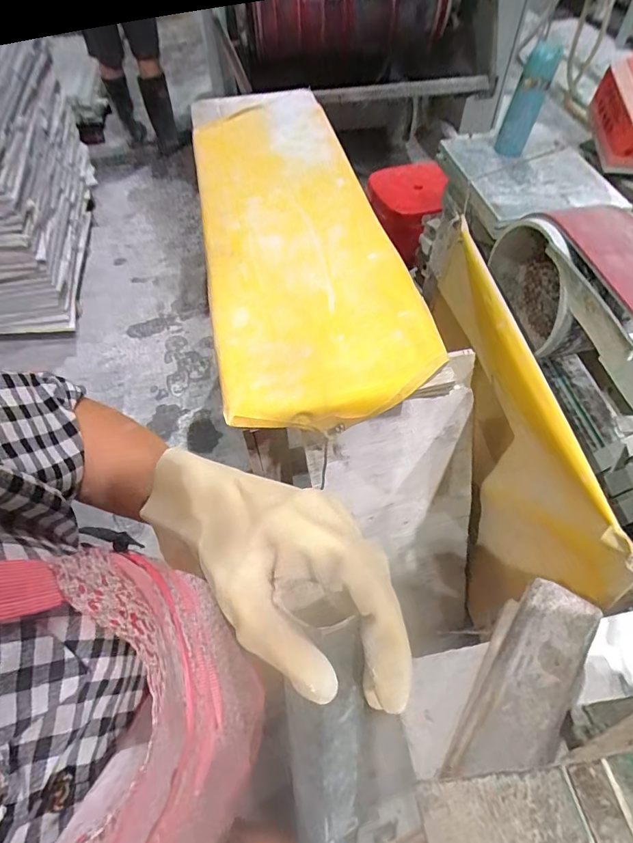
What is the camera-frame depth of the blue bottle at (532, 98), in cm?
101.5
